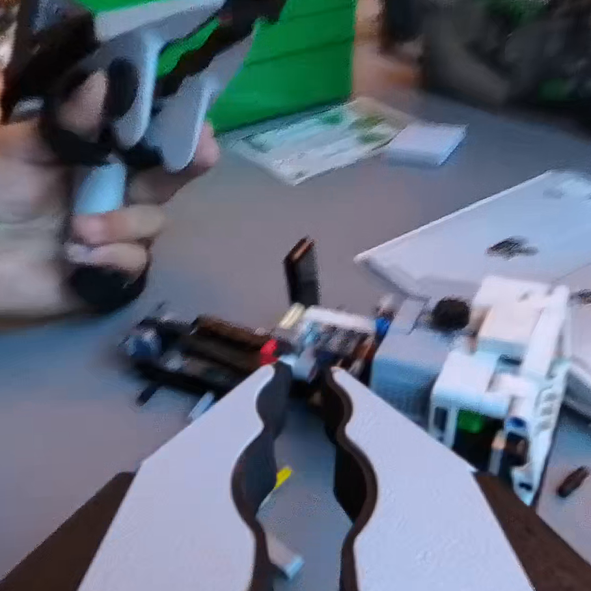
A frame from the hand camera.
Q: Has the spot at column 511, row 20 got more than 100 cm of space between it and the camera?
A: No
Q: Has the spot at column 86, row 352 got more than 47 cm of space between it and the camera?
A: No
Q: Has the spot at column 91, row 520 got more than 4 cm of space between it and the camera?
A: Yes
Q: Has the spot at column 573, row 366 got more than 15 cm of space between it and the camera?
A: Yes
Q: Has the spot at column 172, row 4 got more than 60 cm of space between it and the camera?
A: No
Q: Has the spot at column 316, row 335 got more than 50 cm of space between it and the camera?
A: No
